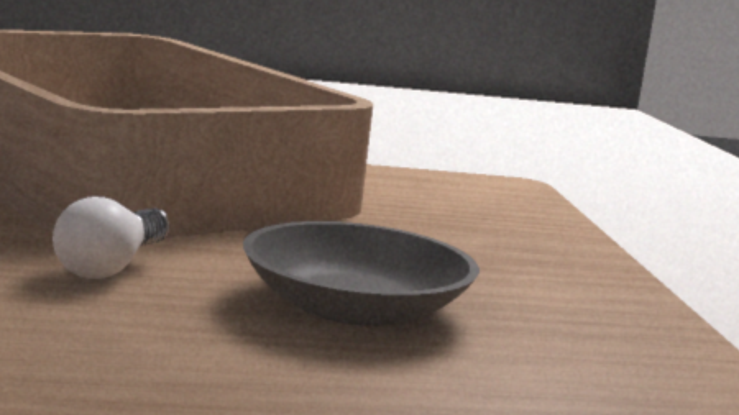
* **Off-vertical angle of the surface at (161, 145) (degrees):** 0
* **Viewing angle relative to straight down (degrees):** 76
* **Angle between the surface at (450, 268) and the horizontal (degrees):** 54
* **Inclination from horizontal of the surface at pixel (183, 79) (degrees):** 90
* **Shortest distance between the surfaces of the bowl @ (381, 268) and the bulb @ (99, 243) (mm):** 30
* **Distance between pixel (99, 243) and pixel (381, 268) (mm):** 97
